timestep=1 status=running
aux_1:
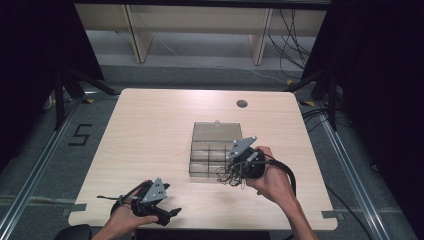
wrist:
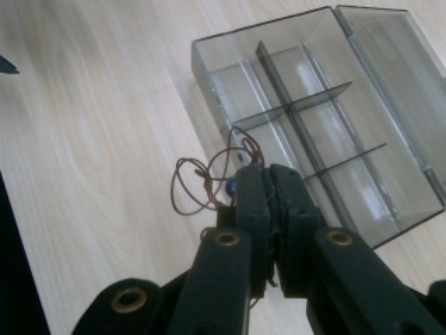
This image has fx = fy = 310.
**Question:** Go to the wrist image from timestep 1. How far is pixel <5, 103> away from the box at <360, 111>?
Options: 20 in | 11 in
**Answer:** 11 in

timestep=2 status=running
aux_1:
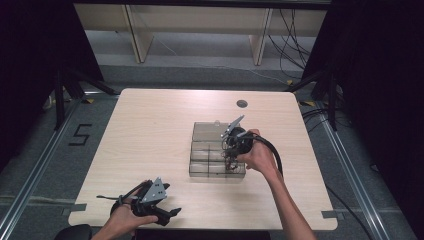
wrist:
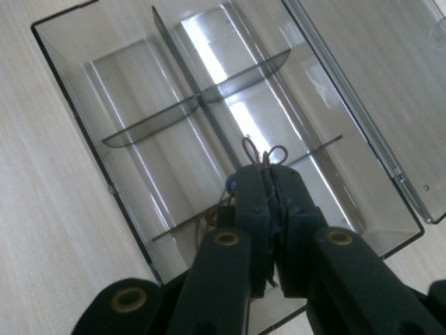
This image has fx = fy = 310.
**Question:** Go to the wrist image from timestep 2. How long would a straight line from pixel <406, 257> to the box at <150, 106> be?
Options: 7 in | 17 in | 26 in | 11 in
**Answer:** 7 in

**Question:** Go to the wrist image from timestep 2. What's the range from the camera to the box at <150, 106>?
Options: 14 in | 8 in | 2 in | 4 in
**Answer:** 8 in

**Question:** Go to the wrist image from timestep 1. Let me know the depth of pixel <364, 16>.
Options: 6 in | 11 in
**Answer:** 11 in

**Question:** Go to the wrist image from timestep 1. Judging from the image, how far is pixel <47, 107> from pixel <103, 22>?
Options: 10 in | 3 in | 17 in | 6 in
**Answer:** 3 in

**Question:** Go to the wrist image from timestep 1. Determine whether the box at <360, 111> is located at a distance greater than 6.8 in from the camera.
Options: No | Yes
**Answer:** Yes

